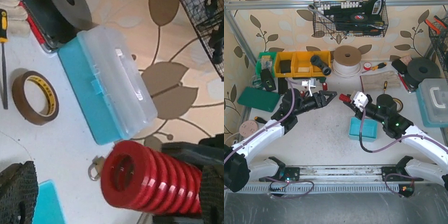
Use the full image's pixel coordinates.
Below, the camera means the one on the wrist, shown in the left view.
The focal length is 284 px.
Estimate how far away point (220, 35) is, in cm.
52.2
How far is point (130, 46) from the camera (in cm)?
74.0
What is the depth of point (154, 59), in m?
0.719
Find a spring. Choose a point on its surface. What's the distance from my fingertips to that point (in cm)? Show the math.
Where the fingertips would meet: pixel (121, 179), depth: about 9.5 cm
Spring: pixel (151, 177), depth: about 12.1 cm
Ahead = object depth - fingertip depth = 12.1 - 9.5 = 2.6 cm
Right of the fingertips: about 1.3 cm
Down from the fingertips: about 0.8 cm
Distance = sqrt(ahead^2 + right^2 + down^2) = sqrt(2.6^2 + 1.3^2 + 0.8^2) = 3.0 cm
